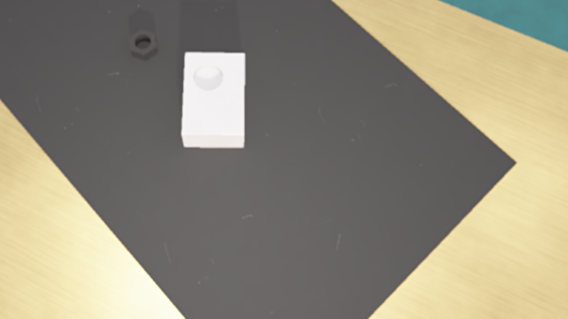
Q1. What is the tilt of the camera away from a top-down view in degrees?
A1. 19 degrees

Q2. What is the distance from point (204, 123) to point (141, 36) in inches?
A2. 4.9in

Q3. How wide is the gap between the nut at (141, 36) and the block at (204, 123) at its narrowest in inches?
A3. 1.4in

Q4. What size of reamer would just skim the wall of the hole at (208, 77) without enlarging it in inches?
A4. 1.1in

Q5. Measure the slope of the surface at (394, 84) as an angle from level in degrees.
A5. 0 degrees

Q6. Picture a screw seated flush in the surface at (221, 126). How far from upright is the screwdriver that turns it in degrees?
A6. 0 degrees

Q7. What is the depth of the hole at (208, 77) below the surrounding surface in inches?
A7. 0.3in

